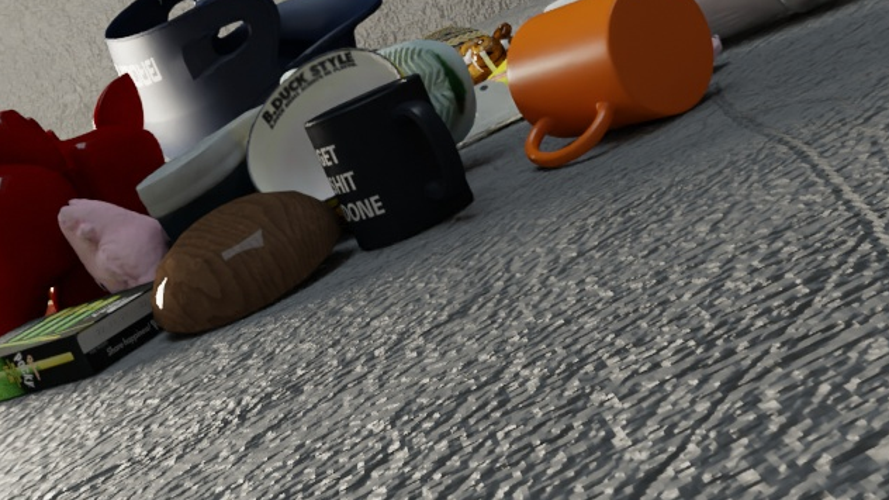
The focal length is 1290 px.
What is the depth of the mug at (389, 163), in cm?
71.4
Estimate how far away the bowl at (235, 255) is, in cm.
72.6
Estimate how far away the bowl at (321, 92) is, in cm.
83.1
